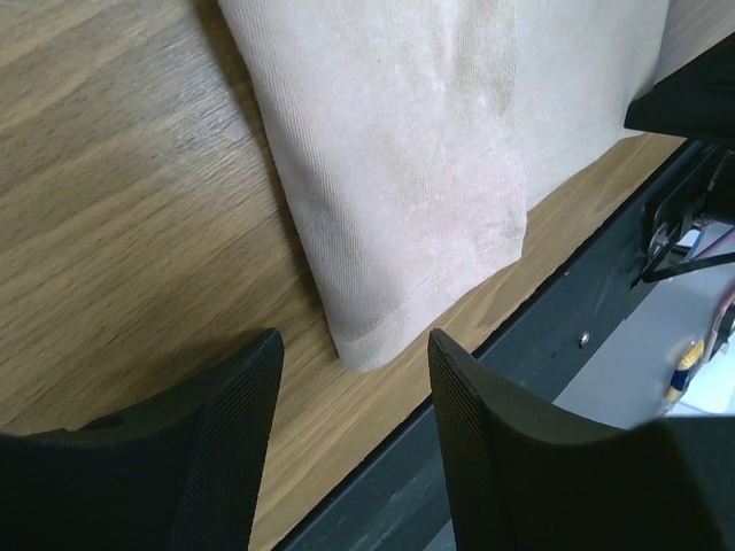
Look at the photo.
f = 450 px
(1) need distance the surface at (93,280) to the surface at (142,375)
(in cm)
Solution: That's roughly 3.2 centimeters.
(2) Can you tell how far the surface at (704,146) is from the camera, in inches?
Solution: The surface at (704,146) sits about 13.7 inches away.
